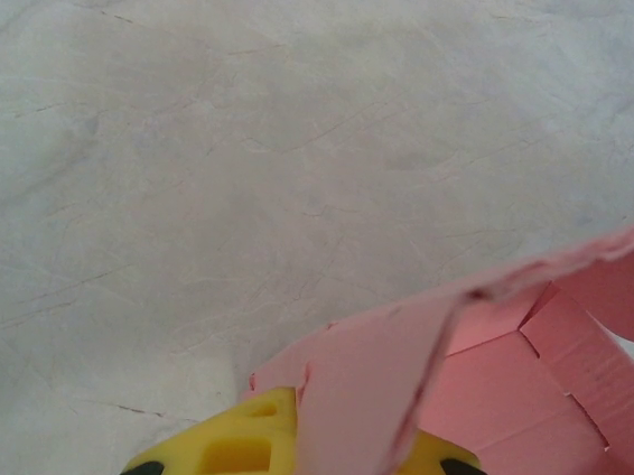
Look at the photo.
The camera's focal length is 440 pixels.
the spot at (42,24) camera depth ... 0.22 m
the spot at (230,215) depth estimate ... 0.21 m
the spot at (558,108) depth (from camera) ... 0.31 m
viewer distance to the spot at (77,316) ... 0.18 m
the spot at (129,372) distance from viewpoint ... 0.18 m
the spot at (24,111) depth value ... 0.20 m
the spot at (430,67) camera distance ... 0.29 m
